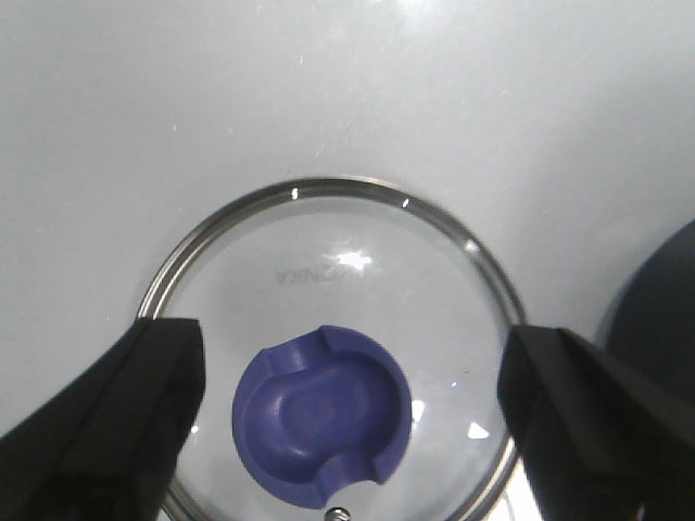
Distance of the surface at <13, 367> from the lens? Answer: 23.7 centimeters
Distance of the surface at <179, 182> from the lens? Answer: 23.4 centimeters
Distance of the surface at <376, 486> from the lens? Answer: 23.1 centimeters
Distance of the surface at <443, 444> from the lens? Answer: 22.9 centimeters
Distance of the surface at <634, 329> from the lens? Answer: 22.3 centimeters
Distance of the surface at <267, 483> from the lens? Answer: 17.5 centimeters
